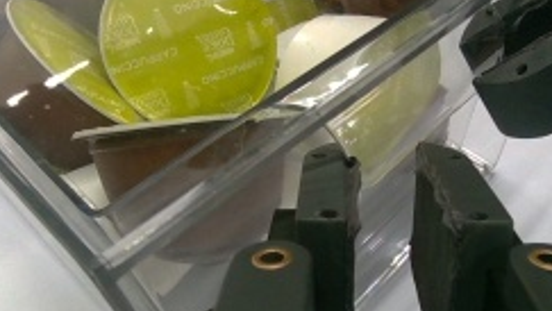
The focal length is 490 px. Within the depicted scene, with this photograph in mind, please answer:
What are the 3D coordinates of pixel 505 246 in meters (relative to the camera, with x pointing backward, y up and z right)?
(-0.065, -0.013, 0.032)

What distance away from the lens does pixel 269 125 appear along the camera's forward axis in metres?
0.09

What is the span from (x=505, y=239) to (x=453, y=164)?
2.4 centimetres

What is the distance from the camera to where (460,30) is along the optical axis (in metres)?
0.13

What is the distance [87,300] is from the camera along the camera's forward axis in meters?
0.19

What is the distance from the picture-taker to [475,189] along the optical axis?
77 mm

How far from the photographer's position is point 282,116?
96 millimetres

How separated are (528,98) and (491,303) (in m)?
0.06

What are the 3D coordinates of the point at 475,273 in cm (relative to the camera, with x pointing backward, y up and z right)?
(-6.5, -1.7, 2.8)

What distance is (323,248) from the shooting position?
0.240 feet

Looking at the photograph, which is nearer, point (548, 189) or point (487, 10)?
point (487, 10)

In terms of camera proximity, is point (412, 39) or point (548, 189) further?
point (548, 189)

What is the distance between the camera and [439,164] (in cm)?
8.7

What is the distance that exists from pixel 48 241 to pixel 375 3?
15.6 cm

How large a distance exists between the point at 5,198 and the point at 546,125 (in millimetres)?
217

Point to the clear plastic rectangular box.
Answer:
[416, 46]

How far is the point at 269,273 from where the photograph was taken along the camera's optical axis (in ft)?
0.21
